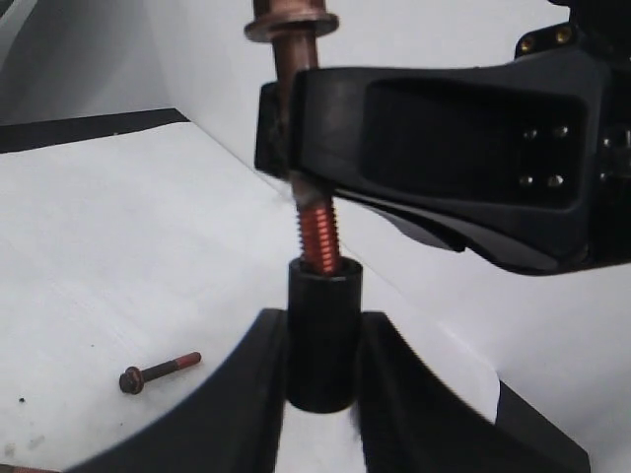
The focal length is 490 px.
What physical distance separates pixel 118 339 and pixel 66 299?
54 mm

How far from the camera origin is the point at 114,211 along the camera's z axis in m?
0.510

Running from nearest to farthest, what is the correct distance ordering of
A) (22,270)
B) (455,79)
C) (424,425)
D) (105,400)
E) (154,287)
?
1. (424,425)
2. (455,79)
3. (105,400)
4. (22,270)
5. (154,287)

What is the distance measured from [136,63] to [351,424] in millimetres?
623

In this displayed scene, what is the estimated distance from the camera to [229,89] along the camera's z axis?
0.719 meters

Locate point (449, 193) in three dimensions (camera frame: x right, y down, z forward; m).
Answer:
(0.029, -0.005, 0.108)

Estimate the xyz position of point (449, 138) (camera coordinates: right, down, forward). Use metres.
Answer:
(0.029, -0.017, 0.108)

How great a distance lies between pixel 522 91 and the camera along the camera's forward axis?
110mm

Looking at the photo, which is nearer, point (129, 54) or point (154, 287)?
point (154, 287)

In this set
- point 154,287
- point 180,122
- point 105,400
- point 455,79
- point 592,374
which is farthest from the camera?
point 180,122

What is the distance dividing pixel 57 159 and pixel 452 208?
52.0cm

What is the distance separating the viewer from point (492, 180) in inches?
4.48

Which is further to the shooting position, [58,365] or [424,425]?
[58,365]

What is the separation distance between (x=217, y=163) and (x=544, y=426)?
57.4 centimetres

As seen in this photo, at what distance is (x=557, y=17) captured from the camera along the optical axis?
50.9 cm

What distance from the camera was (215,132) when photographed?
0.754m

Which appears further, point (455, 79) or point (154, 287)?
point (154, 287)

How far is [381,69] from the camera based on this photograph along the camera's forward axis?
98 mm

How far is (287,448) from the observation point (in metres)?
0.404

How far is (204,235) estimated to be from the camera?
56.2 cm

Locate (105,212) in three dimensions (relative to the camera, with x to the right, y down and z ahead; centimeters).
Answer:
(-21.6, -0.3, 50.0)

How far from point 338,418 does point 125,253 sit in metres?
0.256

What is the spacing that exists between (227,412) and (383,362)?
0.031 meters
